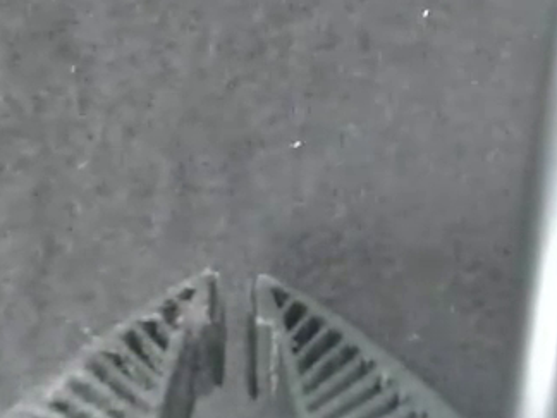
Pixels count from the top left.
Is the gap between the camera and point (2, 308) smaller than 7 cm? nope
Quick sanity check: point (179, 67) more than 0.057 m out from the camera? yep
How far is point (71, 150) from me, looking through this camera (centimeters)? approx. 13.2 cm
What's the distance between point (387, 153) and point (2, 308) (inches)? approx. 2.7 in
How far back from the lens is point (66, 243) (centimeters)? approx. 13.2 cm
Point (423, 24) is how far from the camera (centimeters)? approx. 12.9 cm
